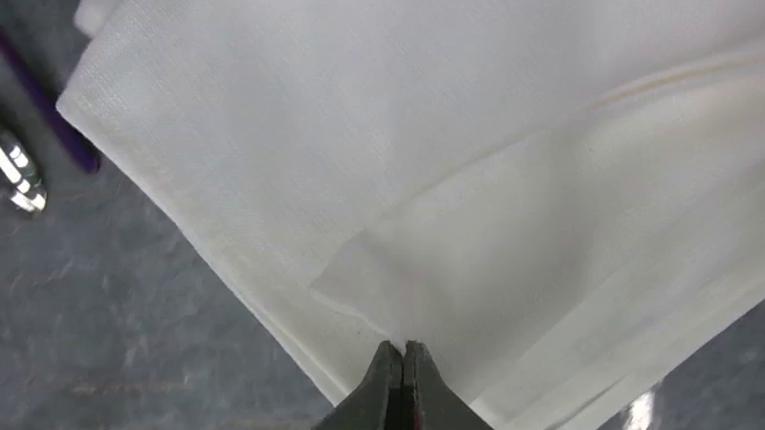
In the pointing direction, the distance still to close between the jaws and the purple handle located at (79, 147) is 4.0 in.
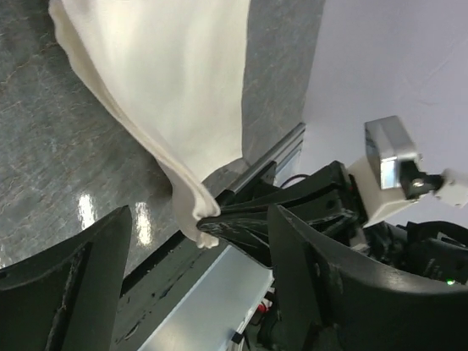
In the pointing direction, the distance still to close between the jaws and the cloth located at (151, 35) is 6.5 in.
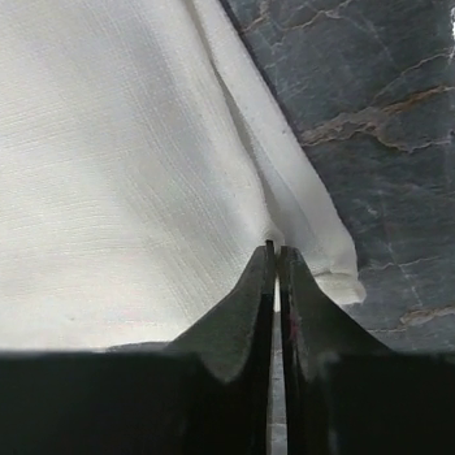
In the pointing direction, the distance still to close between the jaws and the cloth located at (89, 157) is 0.8 in.
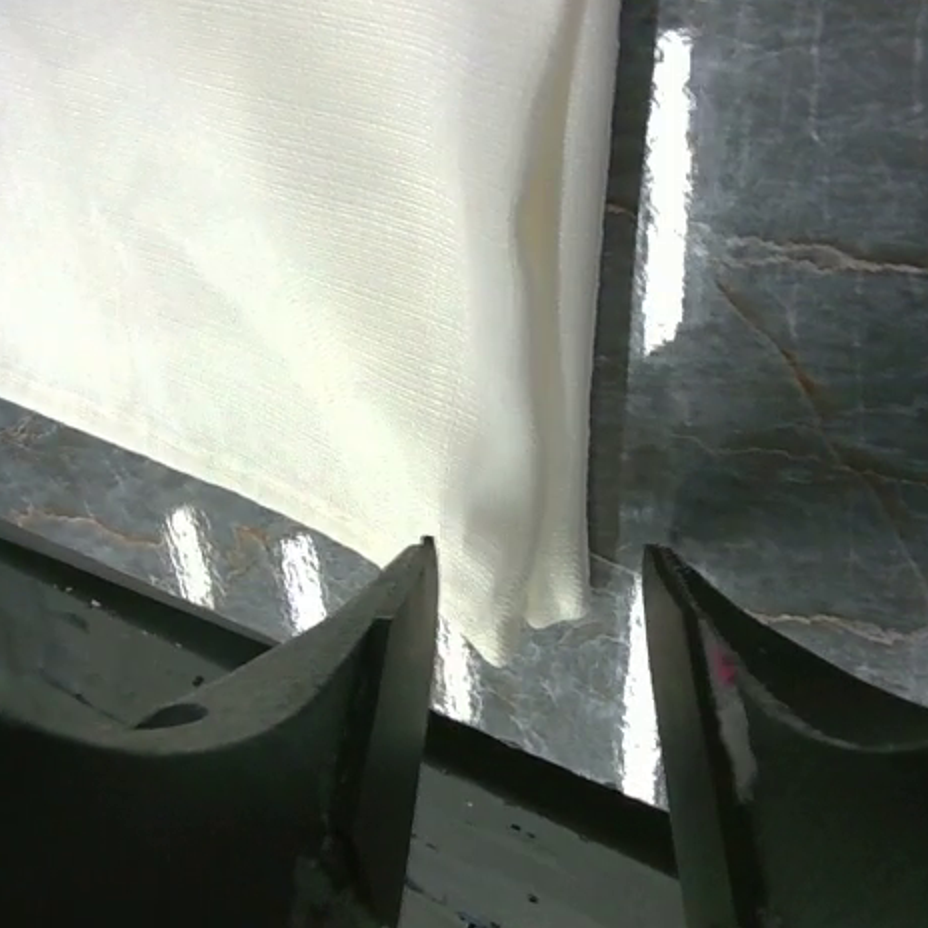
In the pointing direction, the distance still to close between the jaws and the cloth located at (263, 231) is 2.6 in.
